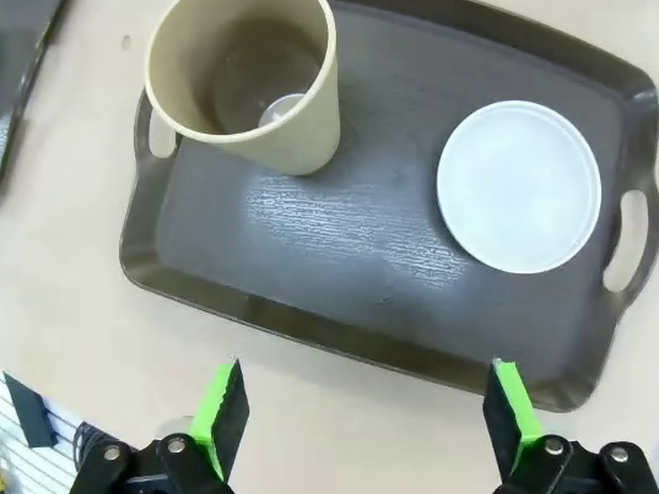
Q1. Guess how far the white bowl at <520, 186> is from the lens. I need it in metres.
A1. 0.313 metres

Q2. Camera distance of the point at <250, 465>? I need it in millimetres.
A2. 348 millimetres

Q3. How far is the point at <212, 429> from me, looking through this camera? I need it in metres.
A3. 0.105 metres

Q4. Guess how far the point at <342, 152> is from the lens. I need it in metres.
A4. 0.332 metres

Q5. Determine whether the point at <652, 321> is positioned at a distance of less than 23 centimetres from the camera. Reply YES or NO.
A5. NO

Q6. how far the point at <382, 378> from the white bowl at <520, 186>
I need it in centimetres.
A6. 18.3 centimetres

